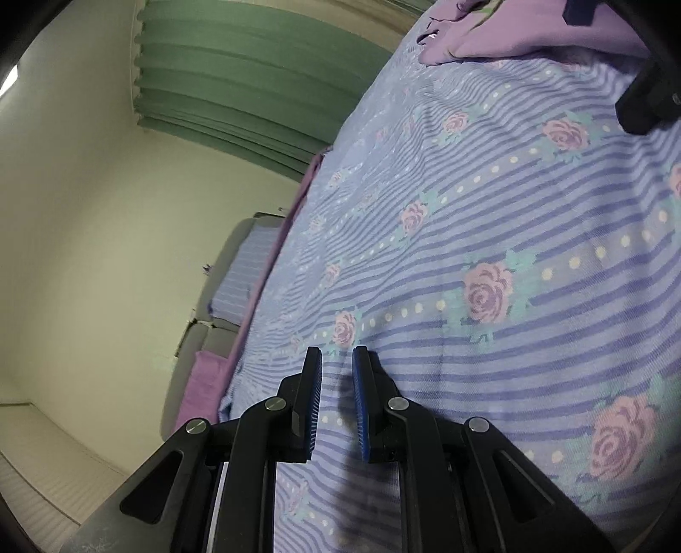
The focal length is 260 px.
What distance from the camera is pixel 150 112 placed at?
6.889 feet

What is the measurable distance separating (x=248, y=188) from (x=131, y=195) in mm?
1420

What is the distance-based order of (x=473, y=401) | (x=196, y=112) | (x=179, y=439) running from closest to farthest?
(x=179, y=439), (x=473, y=401), (x=196, y=112)

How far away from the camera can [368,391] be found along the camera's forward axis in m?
0.089

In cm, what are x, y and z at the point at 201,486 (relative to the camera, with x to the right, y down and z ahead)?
(-3.7, 5.4, 4.8)

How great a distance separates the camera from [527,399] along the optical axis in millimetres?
64

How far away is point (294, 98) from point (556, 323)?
8.806 ft

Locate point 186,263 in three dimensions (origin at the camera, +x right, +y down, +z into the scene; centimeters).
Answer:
(-140.7, -21.5, 213.1)

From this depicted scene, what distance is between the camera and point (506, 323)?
83 mm

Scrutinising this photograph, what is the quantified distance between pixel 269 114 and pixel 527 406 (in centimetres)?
289.6

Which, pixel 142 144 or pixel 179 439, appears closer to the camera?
pixel 179 439

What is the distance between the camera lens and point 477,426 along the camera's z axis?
0.066 metres

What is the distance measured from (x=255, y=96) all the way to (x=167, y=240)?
66.53 inches

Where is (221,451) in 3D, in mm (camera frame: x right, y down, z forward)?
(-37, 52, 65)

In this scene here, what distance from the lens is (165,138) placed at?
8.256 ft

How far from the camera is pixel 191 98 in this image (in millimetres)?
2105

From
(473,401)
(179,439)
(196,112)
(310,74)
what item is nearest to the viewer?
(179,439)

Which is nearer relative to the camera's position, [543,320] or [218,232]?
[543,320]

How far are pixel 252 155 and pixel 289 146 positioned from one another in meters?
0.538

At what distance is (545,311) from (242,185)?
304.5 centimetres

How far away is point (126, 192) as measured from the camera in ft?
6.876

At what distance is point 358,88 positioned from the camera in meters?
1.783

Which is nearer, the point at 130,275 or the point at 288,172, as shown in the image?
the point at 130,275
